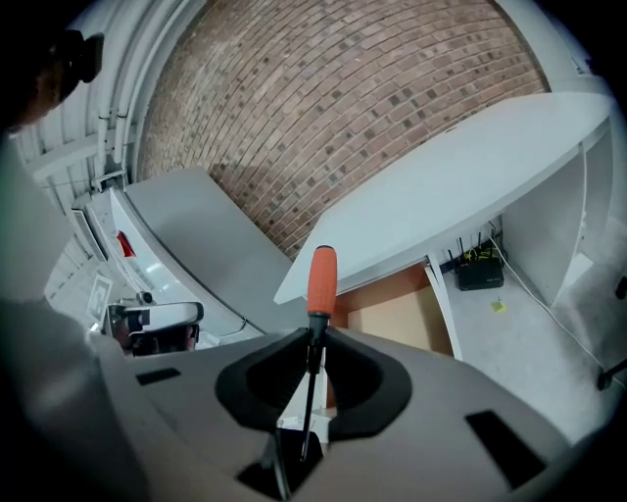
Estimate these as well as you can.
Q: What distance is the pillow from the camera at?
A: I can't answer that: there isn't a pillow in the photo.
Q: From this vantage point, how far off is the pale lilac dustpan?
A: I can't spot any pale lilac dustpan.
Q: Locate a screwdriver and estimate the distance from the camera (centimetres).
A: (x=321, y=280), 11.9cm
